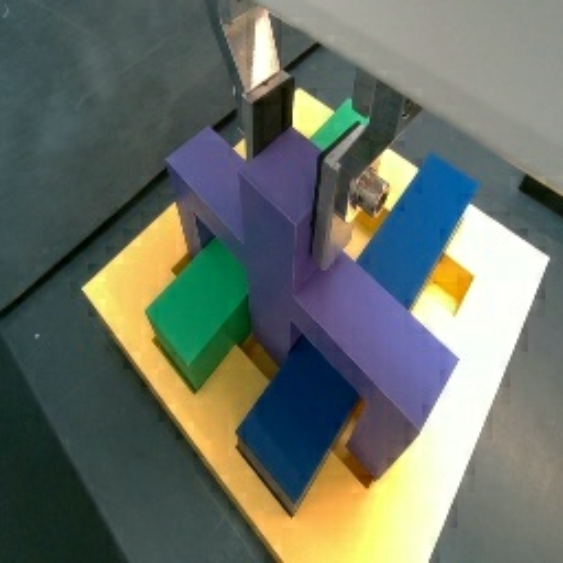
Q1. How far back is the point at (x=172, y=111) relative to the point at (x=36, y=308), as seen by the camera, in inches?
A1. 2.4 inches

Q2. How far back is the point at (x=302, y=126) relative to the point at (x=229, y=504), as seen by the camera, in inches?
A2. 3.1 inches

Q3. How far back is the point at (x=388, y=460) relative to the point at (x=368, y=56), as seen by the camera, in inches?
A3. 3.4 inches

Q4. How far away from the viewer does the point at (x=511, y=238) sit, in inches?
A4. 9.8 inches

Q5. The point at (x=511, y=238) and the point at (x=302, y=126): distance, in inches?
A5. 6.9 inches

